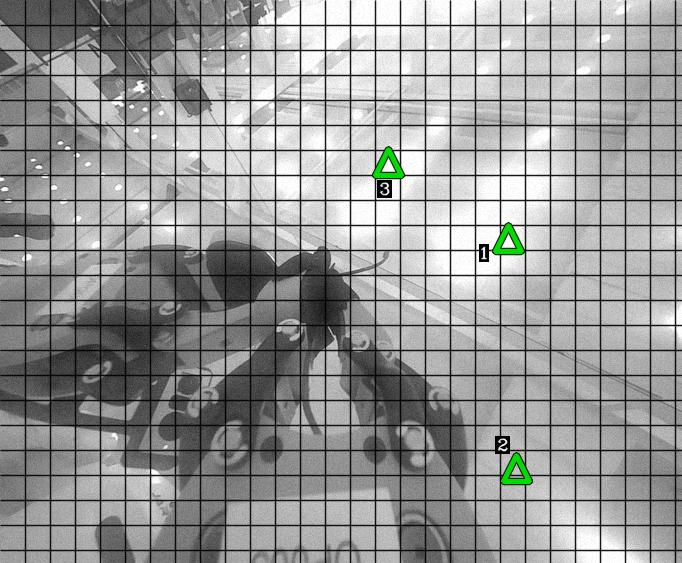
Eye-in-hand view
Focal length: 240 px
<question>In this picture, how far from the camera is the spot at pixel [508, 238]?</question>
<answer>272 cm</answer>
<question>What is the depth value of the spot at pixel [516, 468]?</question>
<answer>215 cm</answer>
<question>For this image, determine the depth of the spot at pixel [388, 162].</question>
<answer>376 cm</answer>
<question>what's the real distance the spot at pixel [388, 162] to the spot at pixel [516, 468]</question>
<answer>398 cm</answer>
